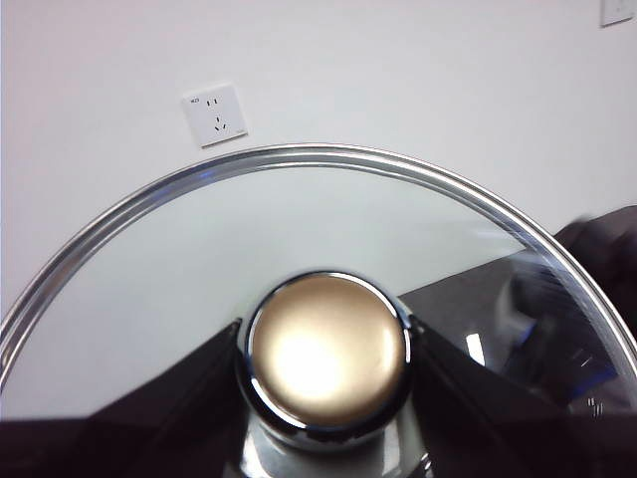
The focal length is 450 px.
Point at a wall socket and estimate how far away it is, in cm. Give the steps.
Pixel: (215, 116)
Endpoints: (189, 124), (240, 108)
Span in the image = sqrt((240 - 189)**2 + (124 - 108)**2) = 53 px
Physical span ~ 8.1 cm
Distance from the camera = focal length * physical span / span in the image = 450 * 8.1 / 53 = 68.8 cm
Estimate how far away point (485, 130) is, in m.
0.963
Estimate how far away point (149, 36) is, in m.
0.657
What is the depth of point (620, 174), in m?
1.128
